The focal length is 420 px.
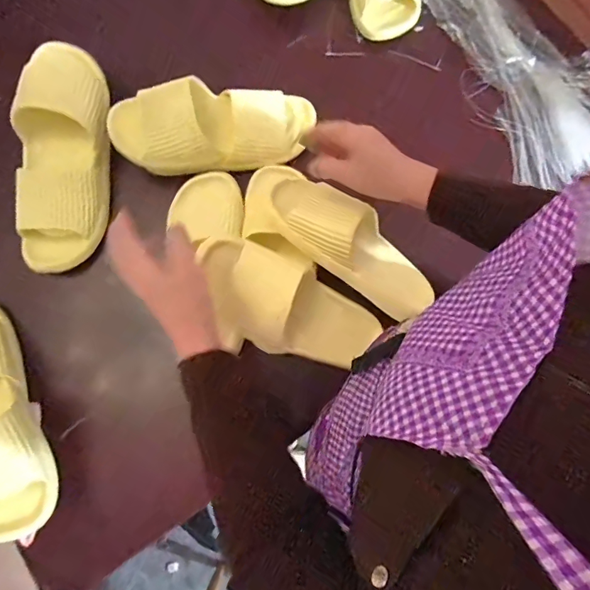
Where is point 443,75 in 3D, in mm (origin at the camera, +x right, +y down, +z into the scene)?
(232, -343, 643)

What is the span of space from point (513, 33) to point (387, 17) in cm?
18.5

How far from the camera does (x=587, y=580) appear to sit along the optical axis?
12.7 cm

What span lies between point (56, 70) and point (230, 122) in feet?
0.782

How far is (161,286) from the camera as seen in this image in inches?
14.73

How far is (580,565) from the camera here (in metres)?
0.132

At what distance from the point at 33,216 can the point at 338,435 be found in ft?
1.547

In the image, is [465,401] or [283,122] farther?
[283,122]

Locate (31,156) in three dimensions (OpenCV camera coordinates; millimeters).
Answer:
(-346, -181, 542)

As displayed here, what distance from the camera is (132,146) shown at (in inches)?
21.50

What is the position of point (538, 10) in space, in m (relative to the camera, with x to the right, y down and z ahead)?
(0.344, -0.401, 0.578)

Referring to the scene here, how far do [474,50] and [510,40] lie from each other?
0.159 ft

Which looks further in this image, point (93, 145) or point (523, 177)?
point (523, 177)

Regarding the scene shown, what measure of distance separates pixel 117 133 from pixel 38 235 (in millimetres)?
171

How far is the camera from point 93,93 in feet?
1.870

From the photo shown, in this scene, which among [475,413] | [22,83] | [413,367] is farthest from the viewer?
[22,83]

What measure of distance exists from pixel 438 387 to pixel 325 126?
1.039 ft

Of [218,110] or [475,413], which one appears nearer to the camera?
[475,413]

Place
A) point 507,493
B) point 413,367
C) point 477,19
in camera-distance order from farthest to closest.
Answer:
point 477,19 > point 413,367 > point 507,493

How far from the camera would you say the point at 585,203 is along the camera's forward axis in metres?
0.257

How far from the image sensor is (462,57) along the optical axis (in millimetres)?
630

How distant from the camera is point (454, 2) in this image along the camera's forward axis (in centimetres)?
61.8

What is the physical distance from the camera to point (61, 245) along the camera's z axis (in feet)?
1.818
